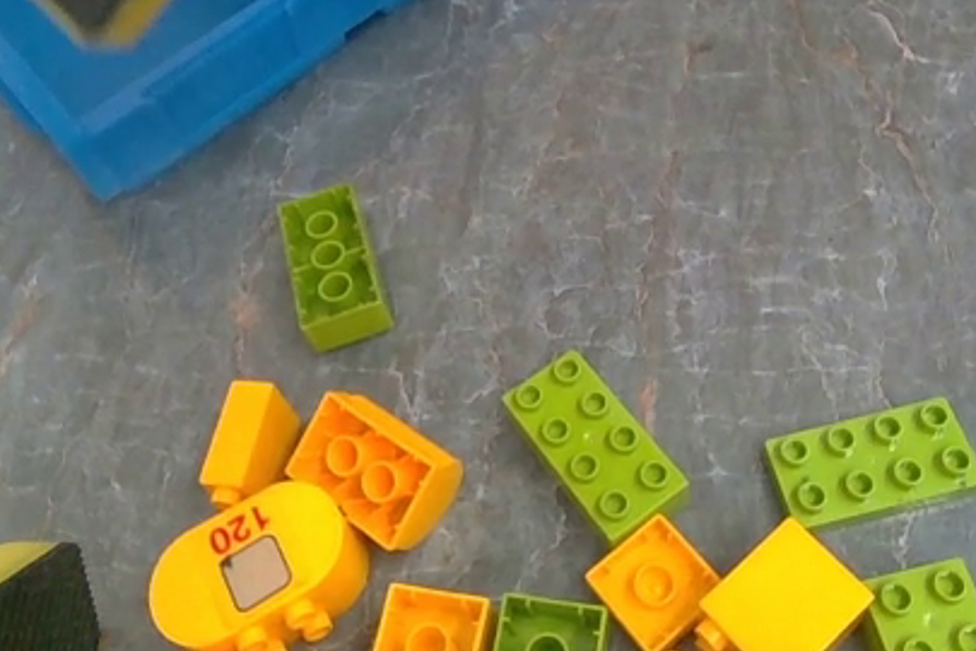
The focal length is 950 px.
Turning the camera which way, left or right, would succeed in moving the lime green brick seen at (900, 459) toward the centre of the frame? Answer: Right
Which image half, left or right, should the arm drop a lid in so it shares a side with the lime green brick seen at (900, 459)? Answer: Right
